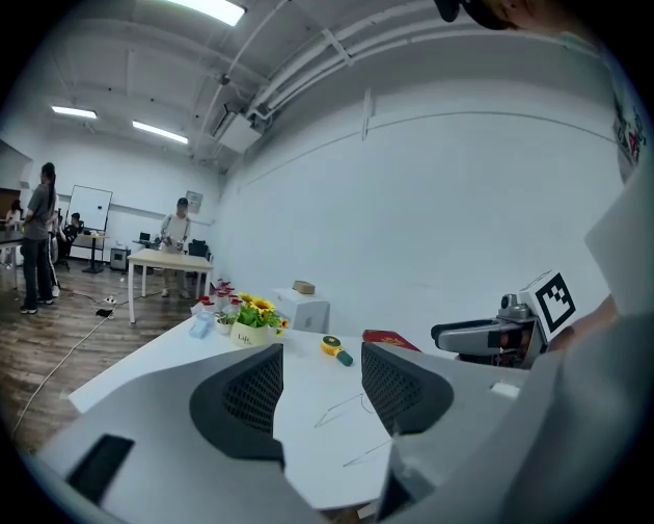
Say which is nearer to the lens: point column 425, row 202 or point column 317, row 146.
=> Point column 425, row 202
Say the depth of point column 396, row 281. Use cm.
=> 80.8 centimetres
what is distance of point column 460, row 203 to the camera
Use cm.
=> 63.6 centimetres
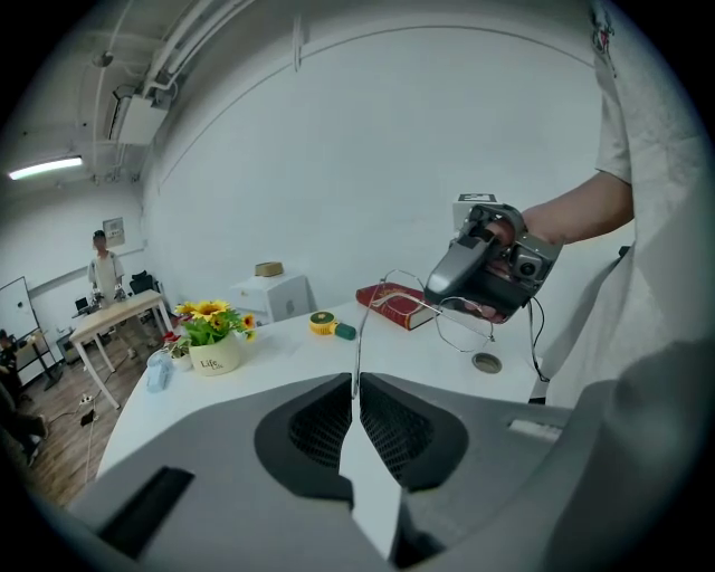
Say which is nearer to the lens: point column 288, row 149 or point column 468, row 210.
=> Point column 468, row 210
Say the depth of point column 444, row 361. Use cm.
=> 33.2 centimetres
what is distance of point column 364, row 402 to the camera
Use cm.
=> 9.8 centimetres
